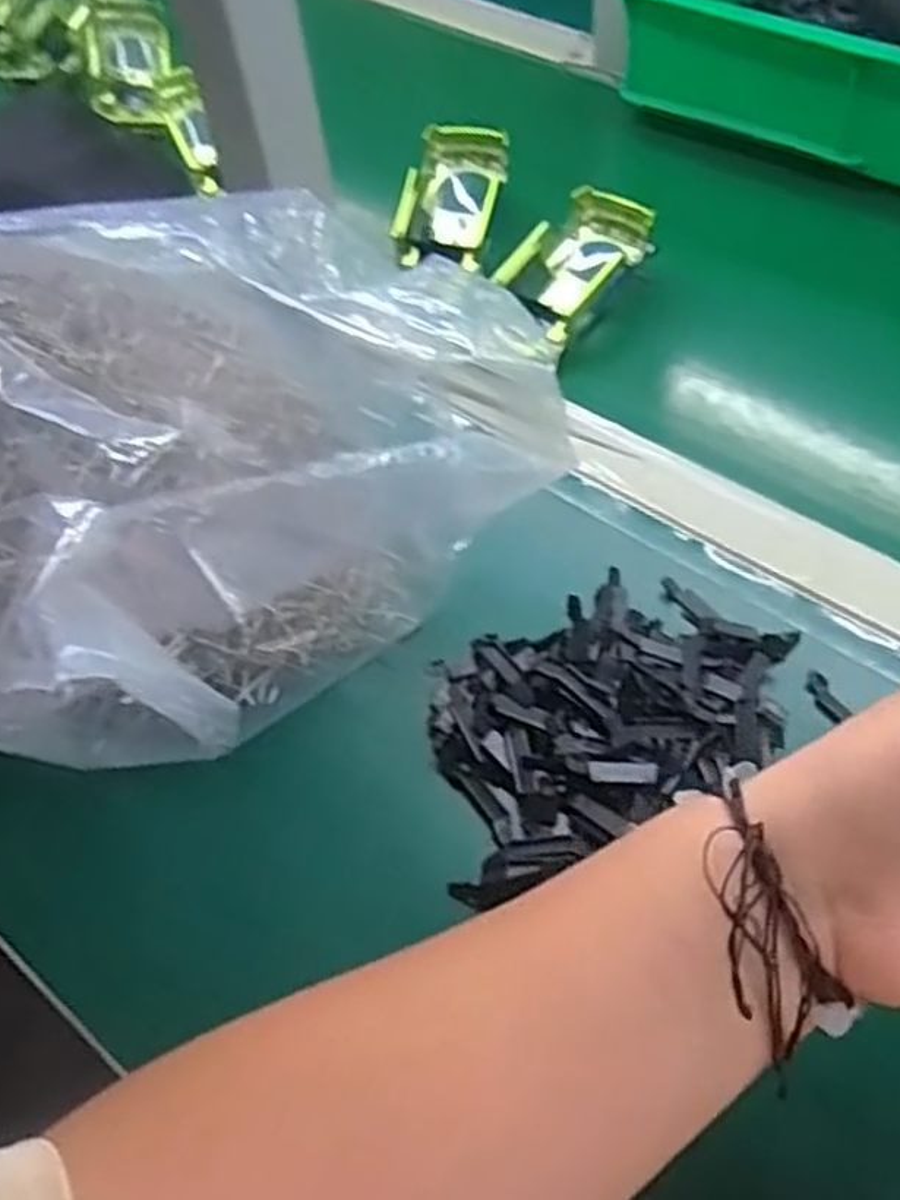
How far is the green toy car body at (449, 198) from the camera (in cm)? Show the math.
Edge pixels: (457, 125), (415, 265)
Real span ≈ 8.8 cm
Span in pixels = sqrt((457 - 415)^2 + (265 - 125)^2) = 146 px
Focal length ≈ 1010 px
Distance from the camera = focal length * real span / span in pixels = 1010 * 8.8 / 146 = 60.9 cm
